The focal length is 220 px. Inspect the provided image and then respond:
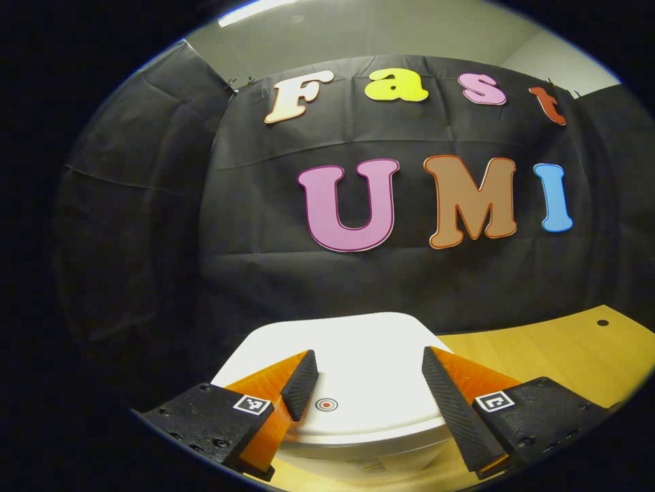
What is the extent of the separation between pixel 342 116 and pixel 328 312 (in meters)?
0.75

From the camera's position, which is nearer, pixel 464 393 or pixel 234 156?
pixel 464 393

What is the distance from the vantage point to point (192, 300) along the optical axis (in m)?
0.65

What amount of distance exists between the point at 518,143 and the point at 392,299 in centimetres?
76.1

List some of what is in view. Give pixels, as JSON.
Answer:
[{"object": "white desktop bin", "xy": [370, 444]}, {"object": "yellow wooden tabletop", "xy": [548, 355]}, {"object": "small red-ringed round button", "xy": [326, 404]}]

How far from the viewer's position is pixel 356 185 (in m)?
0.62

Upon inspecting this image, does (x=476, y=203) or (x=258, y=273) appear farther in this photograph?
(x=258, y=273)

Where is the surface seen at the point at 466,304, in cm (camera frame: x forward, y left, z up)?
(56.3, -43.4, -21.6)

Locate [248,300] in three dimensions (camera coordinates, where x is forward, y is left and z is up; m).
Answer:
(0.758, 0.304, -0.226)

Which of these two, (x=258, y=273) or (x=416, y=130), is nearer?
(x=416, y=130)

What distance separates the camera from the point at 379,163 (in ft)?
1.94

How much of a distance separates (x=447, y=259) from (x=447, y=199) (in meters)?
0.20

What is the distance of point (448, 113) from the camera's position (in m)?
0.51

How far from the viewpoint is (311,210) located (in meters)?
0.67

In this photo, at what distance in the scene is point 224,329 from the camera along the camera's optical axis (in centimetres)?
77.2

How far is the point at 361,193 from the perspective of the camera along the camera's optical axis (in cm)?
62.0

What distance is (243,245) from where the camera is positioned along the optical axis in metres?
0.75

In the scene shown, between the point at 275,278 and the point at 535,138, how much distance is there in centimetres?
110.1
